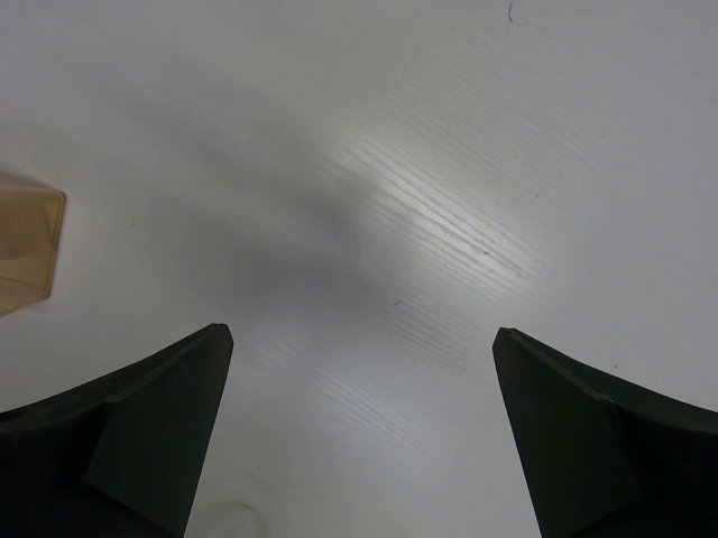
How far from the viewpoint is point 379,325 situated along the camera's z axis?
29.7 cm

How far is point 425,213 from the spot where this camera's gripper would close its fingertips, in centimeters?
15.3

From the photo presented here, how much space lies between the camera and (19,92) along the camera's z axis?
0.264 m

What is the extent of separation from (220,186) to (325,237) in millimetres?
73

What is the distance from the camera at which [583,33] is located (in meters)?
0.265

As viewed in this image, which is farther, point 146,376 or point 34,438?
point 146,376

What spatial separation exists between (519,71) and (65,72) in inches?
10.83

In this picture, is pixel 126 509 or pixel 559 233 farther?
pixel 559 233

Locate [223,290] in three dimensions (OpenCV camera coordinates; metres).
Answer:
(-0.094, 0.011, 0.290)

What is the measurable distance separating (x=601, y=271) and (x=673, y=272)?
50 millimetres

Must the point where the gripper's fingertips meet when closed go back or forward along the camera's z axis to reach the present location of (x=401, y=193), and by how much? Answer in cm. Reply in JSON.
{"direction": "forward", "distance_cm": 13.2}

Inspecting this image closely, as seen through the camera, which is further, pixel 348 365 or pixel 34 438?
pixel 348 365

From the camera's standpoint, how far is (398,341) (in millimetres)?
299

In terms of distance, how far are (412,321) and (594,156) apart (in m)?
0.157

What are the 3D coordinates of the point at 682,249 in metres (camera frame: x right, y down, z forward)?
(0.210, -0.017, 0.291)

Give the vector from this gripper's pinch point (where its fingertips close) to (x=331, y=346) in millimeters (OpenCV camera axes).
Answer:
(-21, 27, 150)

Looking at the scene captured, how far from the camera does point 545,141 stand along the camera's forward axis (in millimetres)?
276

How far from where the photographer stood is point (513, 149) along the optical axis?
277 millimetres

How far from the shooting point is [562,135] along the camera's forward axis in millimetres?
276

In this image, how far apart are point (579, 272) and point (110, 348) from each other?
1.046ft

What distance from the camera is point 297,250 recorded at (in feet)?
0.938

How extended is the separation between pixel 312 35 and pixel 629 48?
0.194 m

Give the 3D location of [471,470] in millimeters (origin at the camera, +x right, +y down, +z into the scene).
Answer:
(76, 142, 319)

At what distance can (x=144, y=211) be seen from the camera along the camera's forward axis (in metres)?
0.279

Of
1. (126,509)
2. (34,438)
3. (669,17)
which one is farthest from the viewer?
(669,17)

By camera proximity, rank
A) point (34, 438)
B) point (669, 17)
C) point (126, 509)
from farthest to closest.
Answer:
point (669, 17)
point (126, 509)
point (34, 438)

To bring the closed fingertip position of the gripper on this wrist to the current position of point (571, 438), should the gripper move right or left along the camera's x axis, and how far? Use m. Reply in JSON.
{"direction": "right", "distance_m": 0.047}
